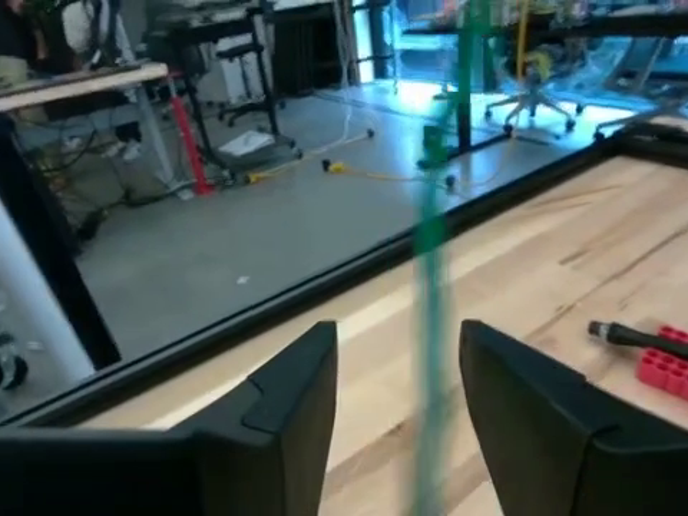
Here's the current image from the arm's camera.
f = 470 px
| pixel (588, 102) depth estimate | 301 cm |
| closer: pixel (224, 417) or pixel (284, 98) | pixel (224, 417) |
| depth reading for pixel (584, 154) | 58 cm |
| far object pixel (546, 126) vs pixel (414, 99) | pixel (414, 99) |
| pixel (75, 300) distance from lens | 128 cm |
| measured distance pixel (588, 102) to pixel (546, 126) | 30 cm |
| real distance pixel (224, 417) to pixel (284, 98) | 485 cm |
